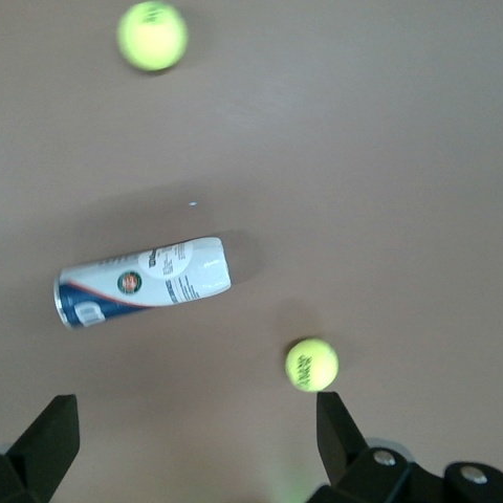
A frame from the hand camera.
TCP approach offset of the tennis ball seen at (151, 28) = 30cm
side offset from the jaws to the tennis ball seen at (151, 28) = 6cm to the left
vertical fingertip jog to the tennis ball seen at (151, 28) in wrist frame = 27cm up
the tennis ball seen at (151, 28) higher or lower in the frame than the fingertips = higher
